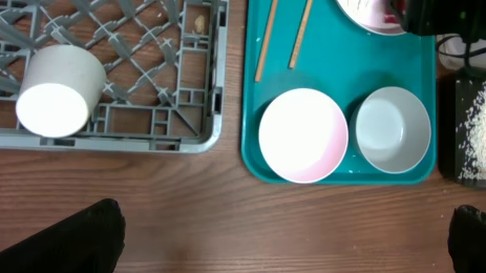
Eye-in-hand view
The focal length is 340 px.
Looking at the teal tray at column 355, row 61 and the cup at column 66, row 76, the one lying farther from the gripper's fingertips is the teal tray.
From the camera's view, relative to the cup at column 66, row 76, the bowl at column 303, row 138 is on the right.
The answer for where the bowl at column 303, row 138 is vertically in the image relative to the cup at column 66, row 76 is down.
